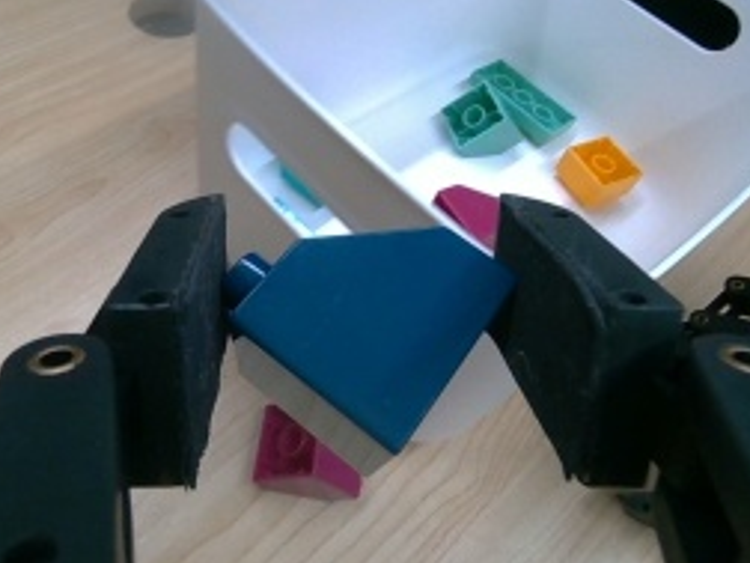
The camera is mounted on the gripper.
Question: Which vertical direction in the frame gets the blue block near <370, 308> over to the pink block near <299, 469>?
A. up
B. down
Answer: B.

Question: Would a robot that picked up the blue block near <370, 308> and carried it to the pink block near <299, 469> need to move it farther from the camera or closer to the camera?
A. closer
B. farther
Answer: B.

Question: Hey, can you tell me if the blue block near <370, 308> is wider than 6 cm?
A. Yes
B. No
Answer: B.

